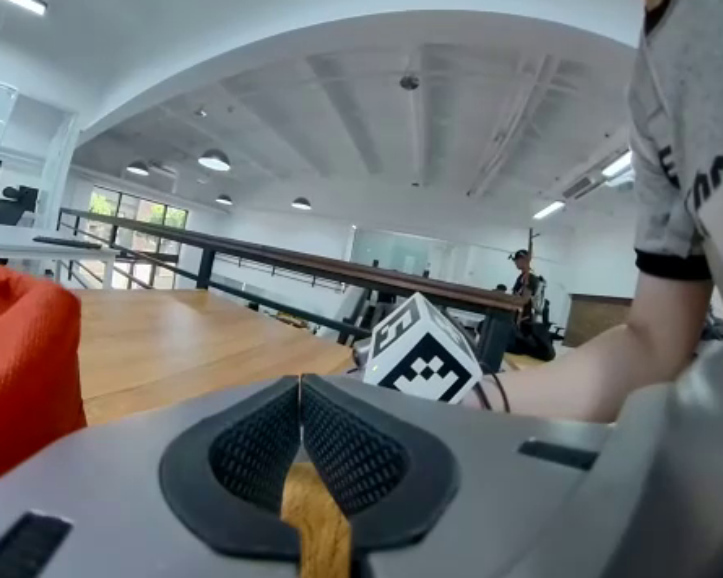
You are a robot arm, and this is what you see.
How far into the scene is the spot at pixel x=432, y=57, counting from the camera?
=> Approx. 1849 millimeters
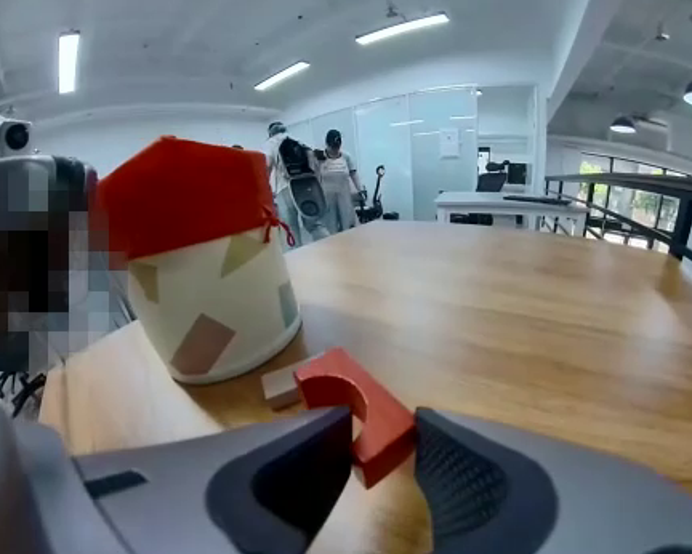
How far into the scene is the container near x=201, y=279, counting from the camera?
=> Approx. 185 millimeters
